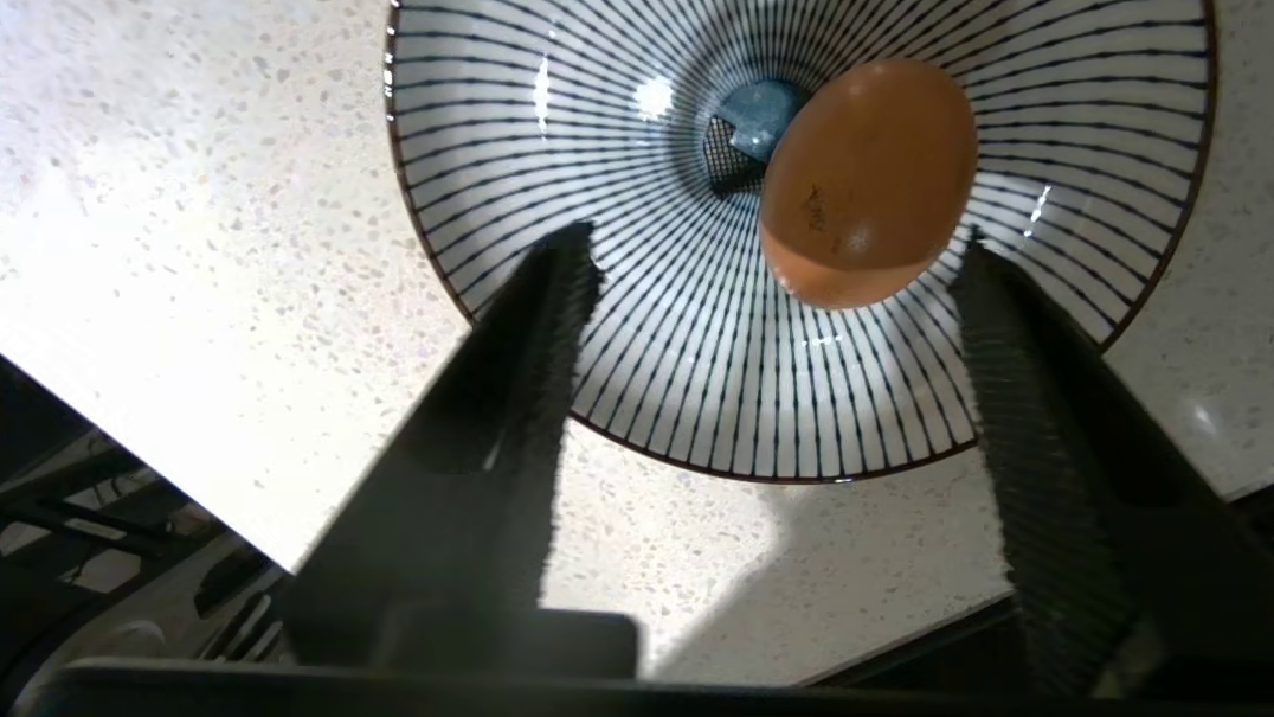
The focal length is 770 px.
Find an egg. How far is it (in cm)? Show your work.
Position in the image: (870, 167)
Edges: (812, 303), (922, 63)
Size in pixels = sqrt((922 - 812)^2 + (303 - 63)^2) = 264 px
Real size: about 5.5 cm
Distance = focal length * real size / size in pixels = 770 * 5.5 / 264 = 16.0 cm
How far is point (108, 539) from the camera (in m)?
0.552
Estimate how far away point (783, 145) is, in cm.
16.5
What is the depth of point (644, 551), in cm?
27.6
